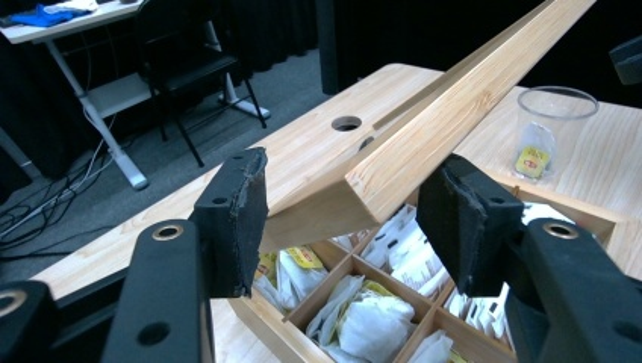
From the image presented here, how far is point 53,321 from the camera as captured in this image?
0.199ft

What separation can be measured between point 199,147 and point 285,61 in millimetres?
1265

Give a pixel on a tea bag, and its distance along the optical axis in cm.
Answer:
(532, 155), 35.9 cm

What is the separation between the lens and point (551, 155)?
0.347 m

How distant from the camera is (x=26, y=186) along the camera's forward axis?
173.2cm

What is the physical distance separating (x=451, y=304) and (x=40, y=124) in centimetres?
211.9

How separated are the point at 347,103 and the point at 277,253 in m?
0.386

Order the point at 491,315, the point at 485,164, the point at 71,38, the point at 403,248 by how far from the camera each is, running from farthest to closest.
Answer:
the point at 71,38
the point at 485,164
the point at 403,248
the point at 491,315

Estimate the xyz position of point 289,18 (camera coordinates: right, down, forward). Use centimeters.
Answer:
(-25.1, -131.3, 263.6)

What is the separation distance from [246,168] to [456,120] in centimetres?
6.1

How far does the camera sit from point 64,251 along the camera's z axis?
133.7cm

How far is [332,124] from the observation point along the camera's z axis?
21.43 inches

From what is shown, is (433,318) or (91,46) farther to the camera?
(91,46)

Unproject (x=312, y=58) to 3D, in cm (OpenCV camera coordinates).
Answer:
(-7.1, -102.3, 271.3)

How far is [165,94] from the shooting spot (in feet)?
4.882

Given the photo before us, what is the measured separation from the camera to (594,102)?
325 mm

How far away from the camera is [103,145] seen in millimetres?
1889

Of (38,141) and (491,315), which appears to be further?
(38,141)
